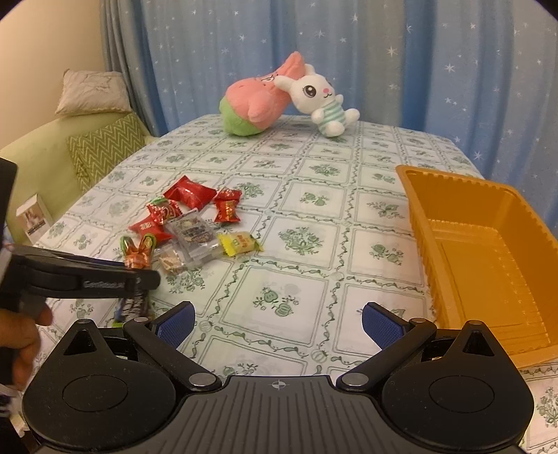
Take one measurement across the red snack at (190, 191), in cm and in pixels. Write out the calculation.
Physical size ≈ 3.4 cm
Endpoints: (185, 204), (195, 182)
Size in the image = sqrt((195 - 185)^2 + (204 - 182)^2) = 24 px
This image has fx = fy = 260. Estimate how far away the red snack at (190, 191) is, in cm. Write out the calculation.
Distance from the camera = focal length * physical size / size in the image = 260 * 3.4 / 24 = 36.8 cm
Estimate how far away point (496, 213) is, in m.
0.289
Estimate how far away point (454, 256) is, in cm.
26.5
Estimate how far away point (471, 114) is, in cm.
54.9
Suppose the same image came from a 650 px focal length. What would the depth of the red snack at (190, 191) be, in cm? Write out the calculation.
Distance from the camera = focal length * physical size / size in the image = 650 * 3.4 / 24 = 92.1 cm
